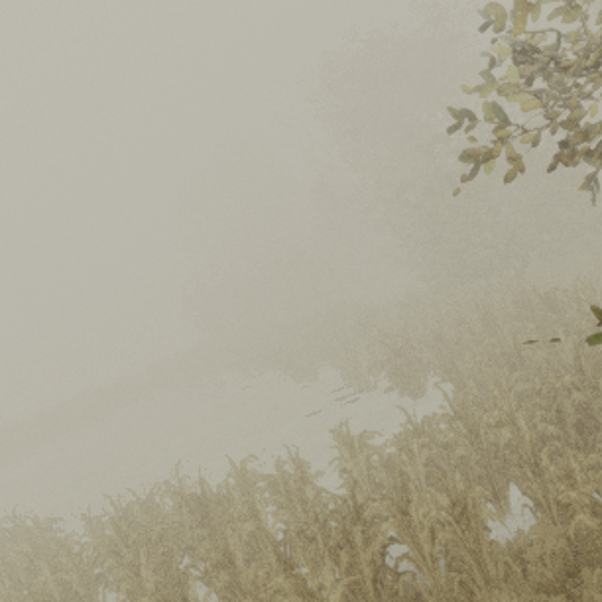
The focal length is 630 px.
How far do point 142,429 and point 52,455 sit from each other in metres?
6.06

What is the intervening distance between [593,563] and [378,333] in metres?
14.7

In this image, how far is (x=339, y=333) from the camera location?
83.6ft

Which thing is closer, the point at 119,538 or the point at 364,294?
the point at 119,538

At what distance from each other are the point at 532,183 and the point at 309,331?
1120 centimetres

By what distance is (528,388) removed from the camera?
1255cm

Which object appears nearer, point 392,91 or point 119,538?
point 119,538

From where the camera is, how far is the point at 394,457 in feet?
34.6

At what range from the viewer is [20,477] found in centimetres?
2972

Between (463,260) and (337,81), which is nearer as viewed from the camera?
(463,260)

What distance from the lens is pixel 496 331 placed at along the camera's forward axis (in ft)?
51.7

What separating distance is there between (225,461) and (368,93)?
68.5 feet

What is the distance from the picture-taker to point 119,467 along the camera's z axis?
80.6 ft

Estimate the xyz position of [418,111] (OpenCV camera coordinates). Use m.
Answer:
(5.78, -9.62, 32.69)

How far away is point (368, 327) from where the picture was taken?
78.7 ft

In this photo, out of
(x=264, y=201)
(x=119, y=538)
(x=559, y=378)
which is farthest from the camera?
(x=264, y=201)

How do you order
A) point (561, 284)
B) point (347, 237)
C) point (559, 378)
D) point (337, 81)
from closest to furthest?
point (559, 378) < point (561, 284) < point (337, 81) < point (347, 237)

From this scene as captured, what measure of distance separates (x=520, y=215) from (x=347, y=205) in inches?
399

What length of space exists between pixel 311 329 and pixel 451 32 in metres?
16.1

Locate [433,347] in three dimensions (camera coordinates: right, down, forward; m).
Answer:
(3.61, 1.29, 17.91)
